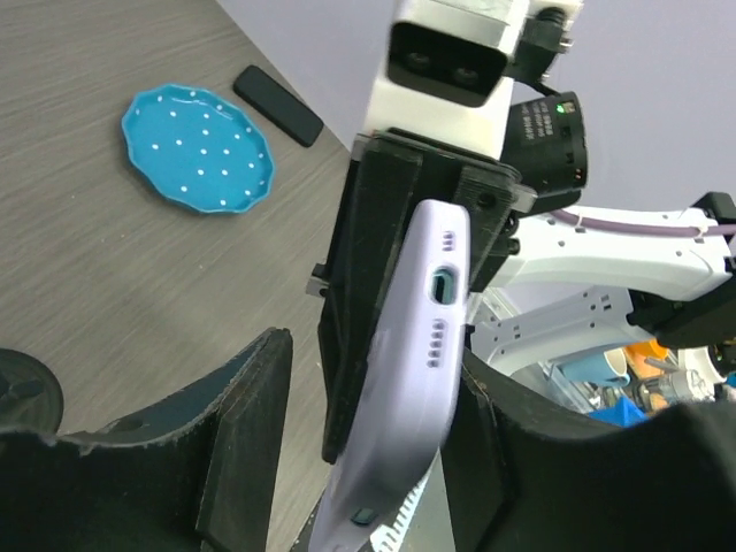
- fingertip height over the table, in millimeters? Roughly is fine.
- about 390 millimeters
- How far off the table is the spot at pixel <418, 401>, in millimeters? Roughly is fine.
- about 438 millimeters
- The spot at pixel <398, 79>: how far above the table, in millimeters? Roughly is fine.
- about 416 millimeters
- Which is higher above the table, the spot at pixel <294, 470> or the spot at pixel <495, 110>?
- the spot at pixel <495, 110>
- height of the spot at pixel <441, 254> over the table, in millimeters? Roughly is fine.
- about 441 millimeters
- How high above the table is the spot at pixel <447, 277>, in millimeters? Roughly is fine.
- about 441 millimeters
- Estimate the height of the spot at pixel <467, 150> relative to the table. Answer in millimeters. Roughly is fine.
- about 418 millimeters
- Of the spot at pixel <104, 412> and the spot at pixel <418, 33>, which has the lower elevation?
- the spot at pixel <104, 412>
